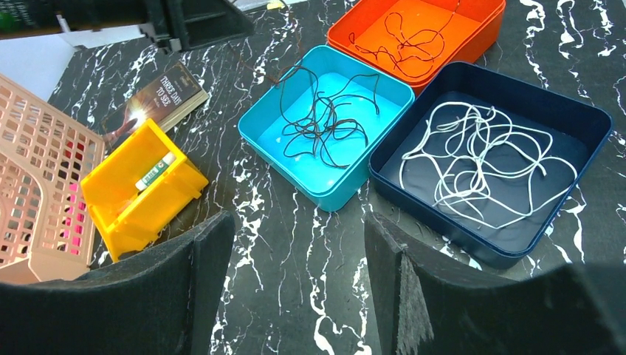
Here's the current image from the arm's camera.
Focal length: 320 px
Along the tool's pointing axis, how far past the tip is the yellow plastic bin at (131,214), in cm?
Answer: About 15.8 centimeters.
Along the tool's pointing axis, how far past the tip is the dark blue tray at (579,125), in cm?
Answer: About 18.4 centimeters.
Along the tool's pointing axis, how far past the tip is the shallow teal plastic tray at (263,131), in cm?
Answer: About 30.3 centimeters.
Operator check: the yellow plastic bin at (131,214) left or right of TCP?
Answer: Left.
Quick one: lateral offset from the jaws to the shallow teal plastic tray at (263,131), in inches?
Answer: Left by 2.6 inches.
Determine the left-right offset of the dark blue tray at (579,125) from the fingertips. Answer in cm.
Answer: Right by 30.2 centimeters.
